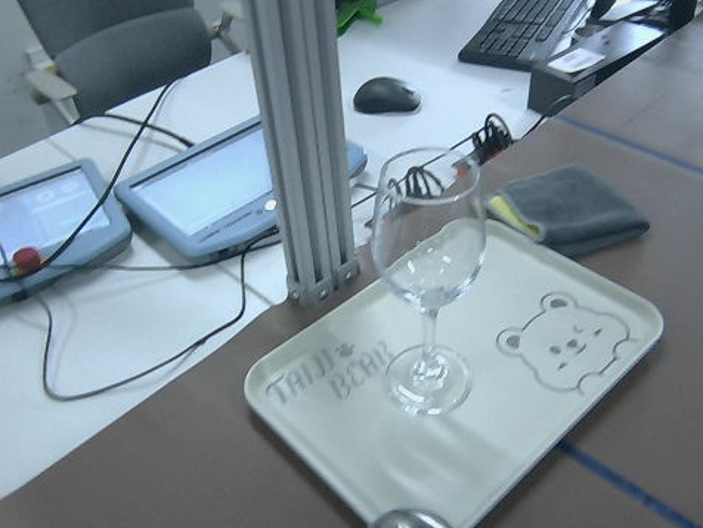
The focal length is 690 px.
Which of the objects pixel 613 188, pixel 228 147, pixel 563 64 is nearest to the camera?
pixel 613 188

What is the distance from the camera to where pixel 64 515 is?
493mm

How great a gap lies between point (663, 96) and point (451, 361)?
20.83 inches

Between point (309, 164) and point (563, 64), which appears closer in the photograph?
point (309, 164)

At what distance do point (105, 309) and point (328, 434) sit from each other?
321mm

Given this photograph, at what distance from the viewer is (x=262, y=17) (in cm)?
47.3

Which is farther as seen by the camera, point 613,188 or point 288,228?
point 613,188

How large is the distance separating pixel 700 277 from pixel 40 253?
2.277 ft

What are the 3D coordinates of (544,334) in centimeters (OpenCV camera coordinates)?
(16.6, 6.1, 58.6)

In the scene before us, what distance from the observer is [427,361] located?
568 millimetres

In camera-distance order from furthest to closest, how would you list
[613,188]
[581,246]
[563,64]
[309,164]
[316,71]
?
1. [563,64]
2. [613,188]
3. [581,246]
4. [309,164]
5. [316,71]

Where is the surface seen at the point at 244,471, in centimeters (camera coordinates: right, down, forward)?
(-8.0, 15.4, 50.9)

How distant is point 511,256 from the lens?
665 mm

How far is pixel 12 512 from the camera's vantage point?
0.500m

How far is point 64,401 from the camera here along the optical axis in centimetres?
63.0

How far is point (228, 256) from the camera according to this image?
0.770 metres

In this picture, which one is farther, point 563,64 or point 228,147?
point 563,64

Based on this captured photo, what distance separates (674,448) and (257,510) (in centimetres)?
30.4

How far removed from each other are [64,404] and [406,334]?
12.49 inches

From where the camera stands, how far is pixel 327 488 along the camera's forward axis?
19.35 inches

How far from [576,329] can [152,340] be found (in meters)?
0.401

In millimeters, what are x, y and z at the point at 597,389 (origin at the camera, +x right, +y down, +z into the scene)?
(195, 99, 537)

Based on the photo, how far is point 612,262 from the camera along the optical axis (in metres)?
0.652
